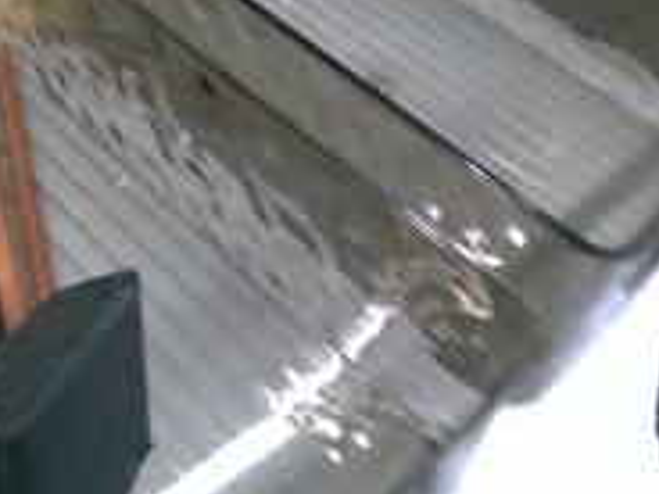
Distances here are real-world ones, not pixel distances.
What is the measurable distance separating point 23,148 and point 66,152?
15mm

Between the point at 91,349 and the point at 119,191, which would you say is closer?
the point at 91,349

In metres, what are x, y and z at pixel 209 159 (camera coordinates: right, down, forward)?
(-0.035, -0.026, 0.231)

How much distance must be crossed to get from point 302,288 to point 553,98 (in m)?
0.15

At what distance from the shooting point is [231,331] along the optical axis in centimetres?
23.9

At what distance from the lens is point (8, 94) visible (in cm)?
28.5

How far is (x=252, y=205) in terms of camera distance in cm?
22.7

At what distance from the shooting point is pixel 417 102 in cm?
31.6

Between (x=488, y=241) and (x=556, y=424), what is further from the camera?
(x=556, y=424)

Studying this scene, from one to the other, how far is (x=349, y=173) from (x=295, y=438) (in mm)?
80

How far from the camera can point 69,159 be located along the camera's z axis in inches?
10.88

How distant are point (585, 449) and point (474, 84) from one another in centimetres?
16.0

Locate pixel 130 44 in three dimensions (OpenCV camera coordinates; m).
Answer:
(-0.058, -0.059, 0.230)

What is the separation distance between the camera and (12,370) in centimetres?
7.5

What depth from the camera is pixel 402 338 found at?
0.677ft

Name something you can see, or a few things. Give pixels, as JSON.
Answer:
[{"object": "clear bin", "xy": [331, 327]}]

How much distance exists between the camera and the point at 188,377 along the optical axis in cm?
22.8
